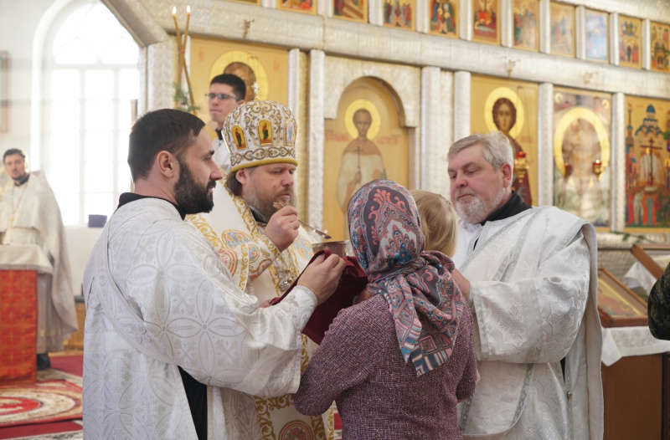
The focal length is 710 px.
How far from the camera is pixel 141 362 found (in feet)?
6.51

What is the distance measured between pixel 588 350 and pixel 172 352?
186 cm

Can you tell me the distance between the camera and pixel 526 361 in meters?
2.74

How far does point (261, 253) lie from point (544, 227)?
4.15 feet

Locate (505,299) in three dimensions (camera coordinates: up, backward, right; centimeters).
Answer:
(-31, -272, 66)

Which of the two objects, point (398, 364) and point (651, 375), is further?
point (651, 375)

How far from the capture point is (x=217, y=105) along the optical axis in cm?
595

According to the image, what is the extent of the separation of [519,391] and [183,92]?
5.26 metres

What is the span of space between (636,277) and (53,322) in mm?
6471

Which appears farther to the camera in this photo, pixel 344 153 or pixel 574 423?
pixel 344 153

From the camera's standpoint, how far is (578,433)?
2908 millimetres

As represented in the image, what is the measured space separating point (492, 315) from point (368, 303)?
92 centimetres

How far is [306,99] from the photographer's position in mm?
9109

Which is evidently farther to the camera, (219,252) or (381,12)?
(381,12)

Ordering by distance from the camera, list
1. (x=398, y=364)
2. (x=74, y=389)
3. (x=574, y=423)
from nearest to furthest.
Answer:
(x=398, y=364)
(x=574, y=423)
(x=74, y=389)

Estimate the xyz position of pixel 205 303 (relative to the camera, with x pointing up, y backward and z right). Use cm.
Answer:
(-22, -190, -35)

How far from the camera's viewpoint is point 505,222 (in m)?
3.18

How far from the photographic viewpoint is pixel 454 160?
3.23 m

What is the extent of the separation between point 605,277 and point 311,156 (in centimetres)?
482

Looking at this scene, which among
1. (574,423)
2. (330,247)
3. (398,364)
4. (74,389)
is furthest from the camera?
(74,389)

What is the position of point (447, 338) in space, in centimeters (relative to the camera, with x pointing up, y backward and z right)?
(-33, -199, 32)

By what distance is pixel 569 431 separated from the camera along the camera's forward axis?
288 cm

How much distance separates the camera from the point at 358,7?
959cm
